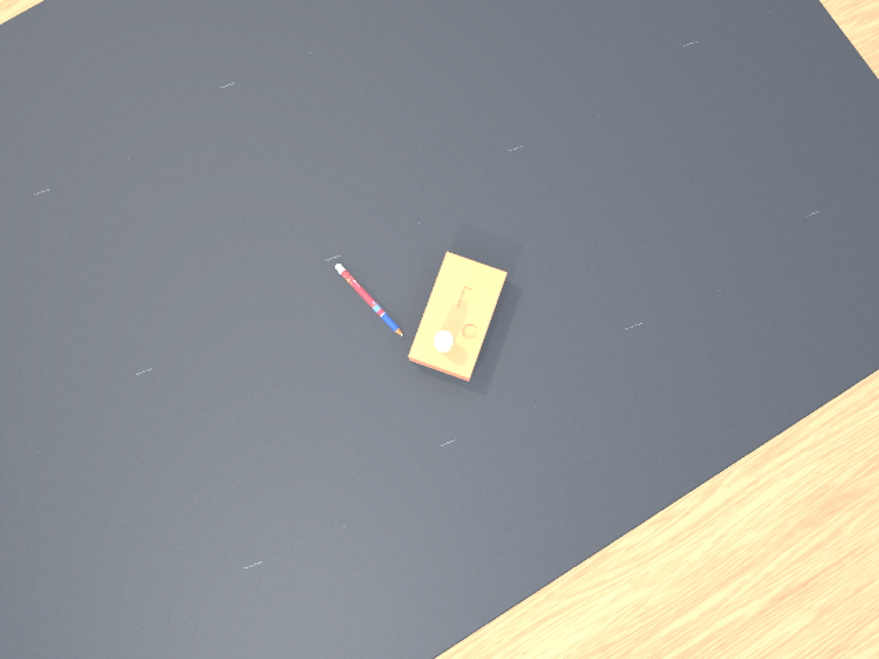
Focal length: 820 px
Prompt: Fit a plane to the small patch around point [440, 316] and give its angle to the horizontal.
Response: 0 deg

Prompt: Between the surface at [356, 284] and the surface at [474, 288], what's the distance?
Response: 6 inches

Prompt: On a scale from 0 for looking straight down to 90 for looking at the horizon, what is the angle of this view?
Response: 9 deg

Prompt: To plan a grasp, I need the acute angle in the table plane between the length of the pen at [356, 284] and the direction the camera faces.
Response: 40 deg

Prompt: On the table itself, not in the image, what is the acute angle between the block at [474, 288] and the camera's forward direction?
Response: 22 deg

